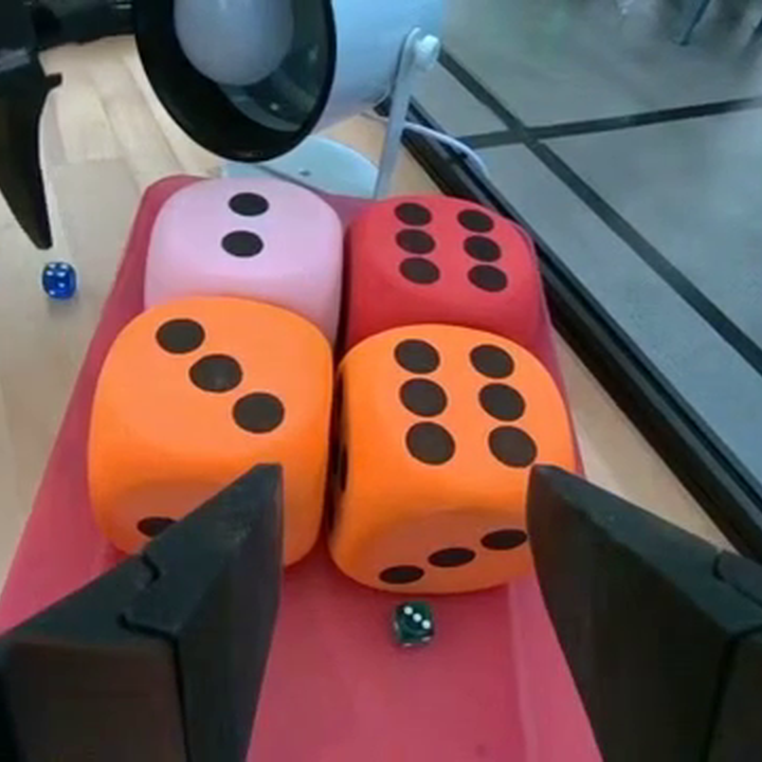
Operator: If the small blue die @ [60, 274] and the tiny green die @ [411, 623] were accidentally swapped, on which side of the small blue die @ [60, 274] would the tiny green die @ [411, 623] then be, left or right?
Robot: Left
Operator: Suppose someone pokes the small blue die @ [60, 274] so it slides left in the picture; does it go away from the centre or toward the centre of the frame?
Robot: Away from the centre
